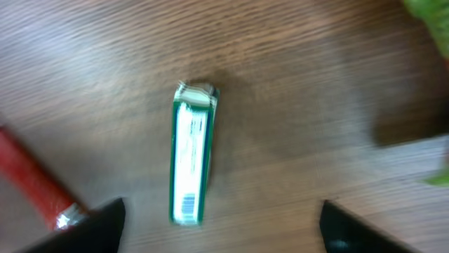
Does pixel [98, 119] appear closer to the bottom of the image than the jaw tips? No.
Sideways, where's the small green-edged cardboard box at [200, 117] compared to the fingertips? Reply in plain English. Measured sideways from the fingers, the position of the small green-edged cardboard box at [200, 117] is 13 millimeters left.
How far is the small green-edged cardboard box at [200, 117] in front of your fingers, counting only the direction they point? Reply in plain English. The forward distance from the fingertips along the tool axis to the small green-edged cardboard box at [200, 117] is 55 millimeters.
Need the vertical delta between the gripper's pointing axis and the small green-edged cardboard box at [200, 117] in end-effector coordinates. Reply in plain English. The gripper's vertical error to the small green-edged cardboard box at [200, 117], expressed in its own frame, is 19 millimeters up.
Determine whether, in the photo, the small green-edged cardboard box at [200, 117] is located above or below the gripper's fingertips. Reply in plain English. The small green-edged cardboard box at [200, 117] appears above the gripper's fingertips in the photo.
